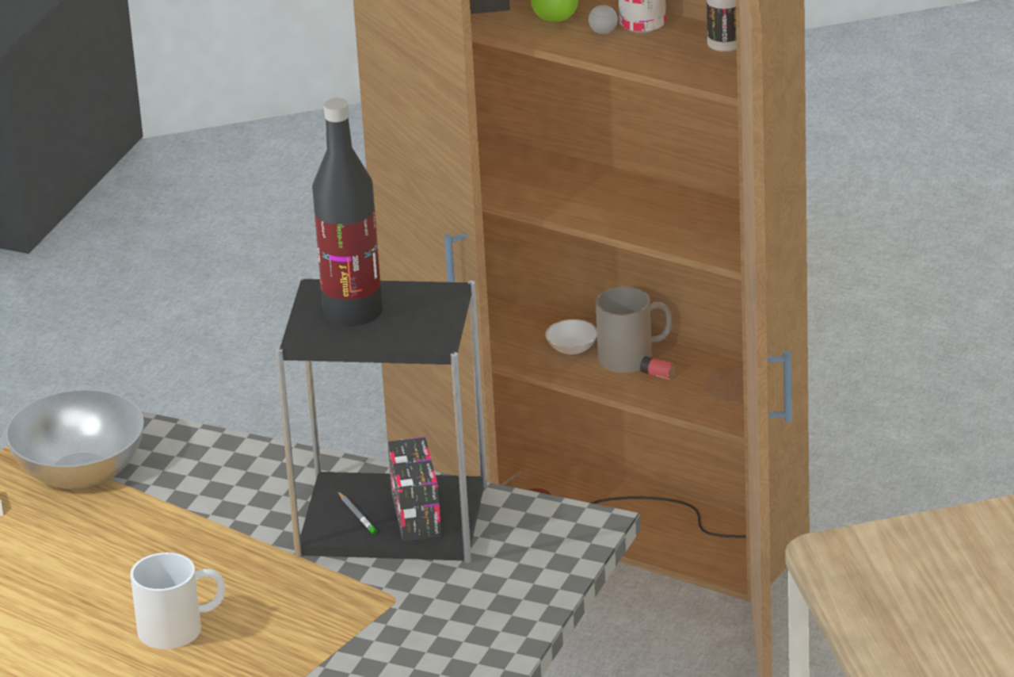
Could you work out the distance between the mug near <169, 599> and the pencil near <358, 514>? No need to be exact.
1 foot
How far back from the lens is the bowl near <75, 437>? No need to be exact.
18 feet
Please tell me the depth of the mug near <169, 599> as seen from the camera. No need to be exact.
16 feet
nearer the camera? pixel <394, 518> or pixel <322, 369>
Pixel <394, 518>
